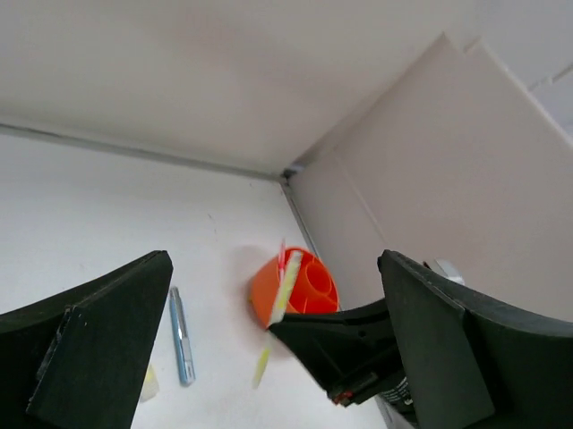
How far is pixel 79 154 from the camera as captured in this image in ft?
1.814

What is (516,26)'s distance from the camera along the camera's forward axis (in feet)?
2.378

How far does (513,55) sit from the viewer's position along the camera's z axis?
0.810 metres

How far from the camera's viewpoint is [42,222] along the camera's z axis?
459 millimetres

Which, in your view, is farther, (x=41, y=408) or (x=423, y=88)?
(x=423, y=88)

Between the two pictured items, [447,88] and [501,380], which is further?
[447,88]

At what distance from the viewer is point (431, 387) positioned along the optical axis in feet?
0.327

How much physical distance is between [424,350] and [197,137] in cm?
65.1

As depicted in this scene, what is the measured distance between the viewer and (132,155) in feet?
2.068

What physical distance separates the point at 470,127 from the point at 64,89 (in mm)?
708

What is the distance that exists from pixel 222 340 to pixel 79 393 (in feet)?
1.604

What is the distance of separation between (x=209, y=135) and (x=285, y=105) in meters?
0.162

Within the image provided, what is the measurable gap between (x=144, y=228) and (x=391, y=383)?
17.08 inches

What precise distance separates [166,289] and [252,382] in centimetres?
46.1

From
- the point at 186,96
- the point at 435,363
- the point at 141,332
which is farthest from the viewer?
the point at 186,96

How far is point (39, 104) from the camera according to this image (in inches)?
19.53

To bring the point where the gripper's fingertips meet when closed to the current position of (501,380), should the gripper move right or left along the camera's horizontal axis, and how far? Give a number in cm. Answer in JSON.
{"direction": "right", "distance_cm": 4.7}

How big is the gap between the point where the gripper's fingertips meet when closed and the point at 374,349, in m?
0.196

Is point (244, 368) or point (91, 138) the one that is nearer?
point (244, 368)

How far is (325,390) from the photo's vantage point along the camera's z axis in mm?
315

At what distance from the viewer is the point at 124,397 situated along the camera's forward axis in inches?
4.24

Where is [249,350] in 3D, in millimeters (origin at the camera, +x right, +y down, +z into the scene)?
(-65, 216, 573)

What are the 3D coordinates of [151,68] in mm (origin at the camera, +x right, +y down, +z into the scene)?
(-202, -222, 510)

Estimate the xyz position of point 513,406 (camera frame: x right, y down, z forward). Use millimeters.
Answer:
(43, 36, 67)

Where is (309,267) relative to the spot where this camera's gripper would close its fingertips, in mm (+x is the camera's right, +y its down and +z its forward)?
(41, 69, 468)

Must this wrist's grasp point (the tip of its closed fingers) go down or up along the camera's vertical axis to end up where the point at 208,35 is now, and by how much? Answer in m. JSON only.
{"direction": "up", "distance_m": 0.279}

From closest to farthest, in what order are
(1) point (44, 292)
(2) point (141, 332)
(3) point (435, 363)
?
1. (3) point (435, 363)
2. (2) point (141, 332)
3. (1) point (44, 292)
